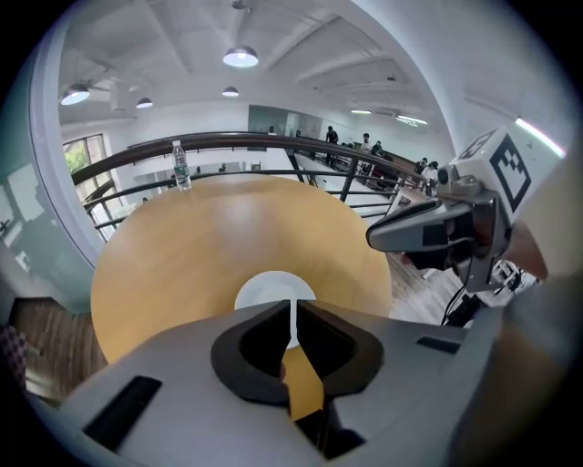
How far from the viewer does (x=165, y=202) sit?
0.446 m

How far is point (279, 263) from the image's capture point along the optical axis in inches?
12.50

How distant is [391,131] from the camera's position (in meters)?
4.490

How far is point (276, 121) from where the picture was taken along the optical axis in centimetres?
504.3

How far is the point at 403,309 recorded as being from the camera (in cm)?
101.8

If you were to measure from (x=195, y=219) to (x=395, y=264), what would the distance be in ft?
6.610

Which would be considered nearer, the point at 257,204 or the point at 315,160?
the point at 257,204

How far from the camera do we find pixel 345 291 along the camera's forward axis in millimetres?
280

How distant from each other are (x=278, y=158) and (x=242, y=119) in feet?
8.423

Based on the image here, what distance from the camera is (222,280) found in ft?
0.852

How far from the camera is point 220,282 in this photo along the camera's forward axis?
0.256 m

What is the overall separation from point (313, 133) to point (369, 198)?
5.208m

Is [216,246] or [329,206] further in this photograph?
[329,206]

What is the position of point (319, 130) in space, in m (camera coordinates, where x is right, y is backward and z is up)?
(1.405, -5.863, 5.048)

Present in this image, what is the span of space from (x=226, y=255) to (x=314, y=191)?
525 millimetres

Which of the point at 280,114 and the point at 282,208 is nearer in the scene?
the point at 282,208

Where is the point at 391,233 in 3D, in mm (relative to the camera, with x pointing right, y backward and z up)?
(96, -115, -1)

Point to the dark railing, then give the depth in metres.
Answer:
(238, 139), 0.645 metres
